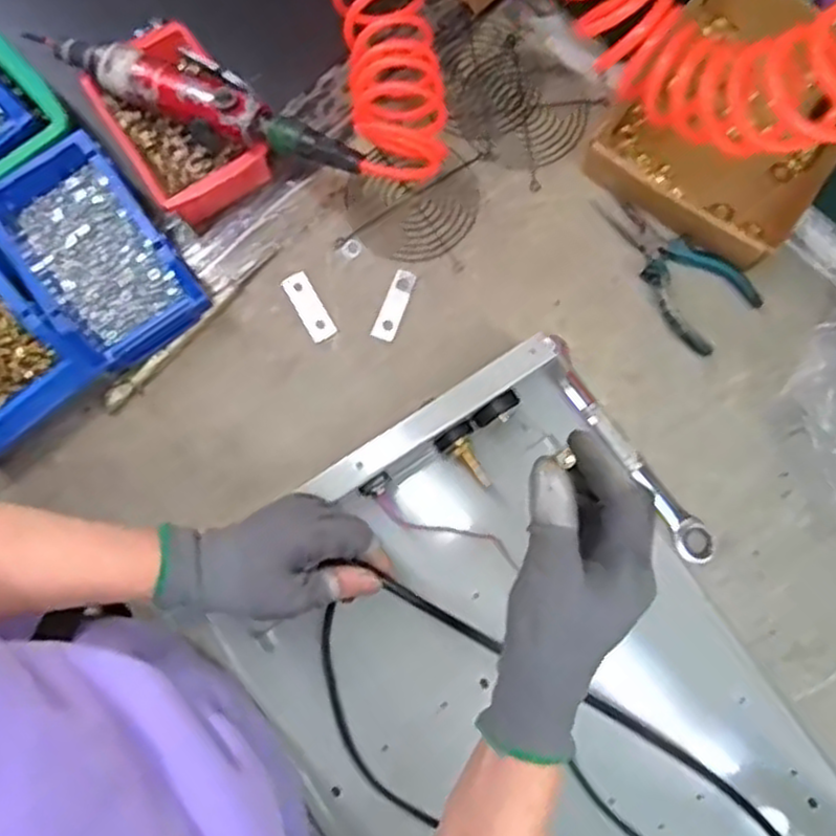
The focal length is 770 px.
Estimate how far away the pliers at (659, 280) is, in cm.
64.2
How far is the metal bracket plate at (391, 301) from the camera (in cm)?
64.4
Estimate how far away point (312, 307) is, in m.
0.640
